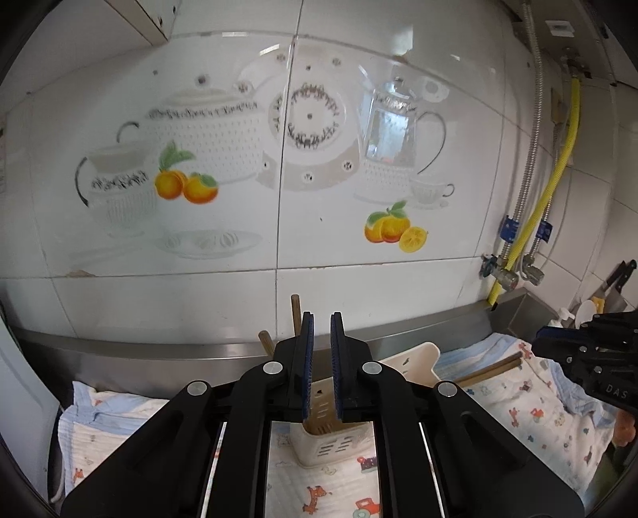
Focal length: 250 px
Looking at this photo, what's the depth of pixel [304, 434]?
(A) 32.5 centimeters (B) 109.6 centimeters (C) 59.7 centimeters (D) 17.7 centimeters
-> (D)
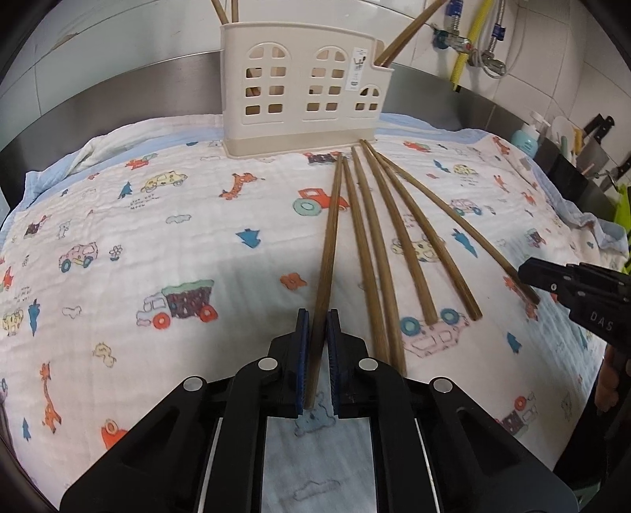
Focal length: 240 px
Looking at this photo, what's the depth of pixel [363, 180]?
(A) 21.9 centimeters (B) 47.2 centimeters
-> (A)
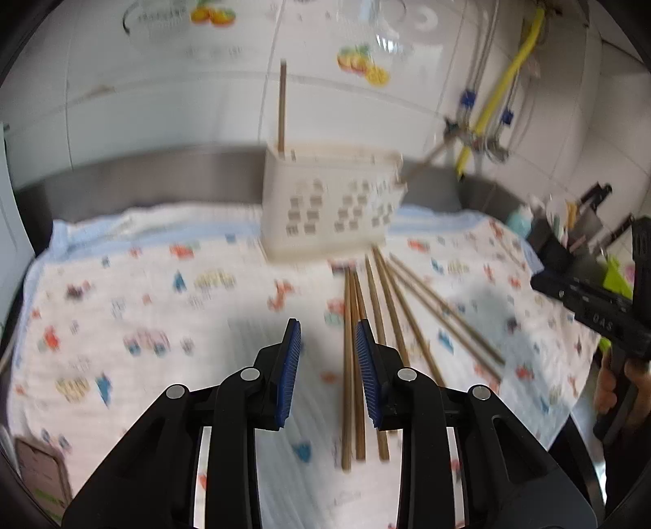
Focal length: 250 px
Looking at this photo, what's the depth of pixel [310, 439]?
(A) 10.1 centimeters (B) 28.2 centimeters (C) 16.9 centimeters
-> (C)
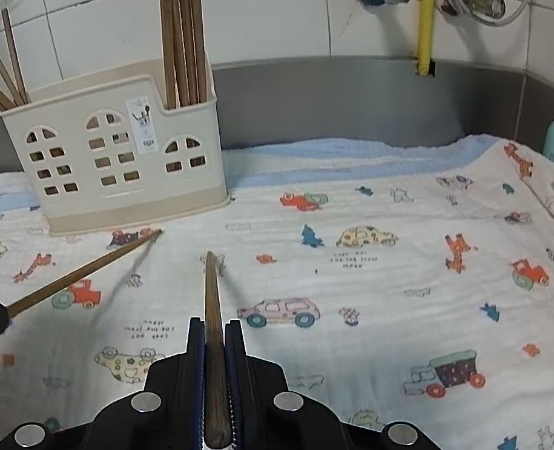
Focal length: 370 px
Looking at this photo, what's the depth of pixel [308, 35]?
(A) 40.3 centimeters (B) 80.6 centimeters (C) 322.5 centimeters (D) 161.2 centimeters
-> (A)
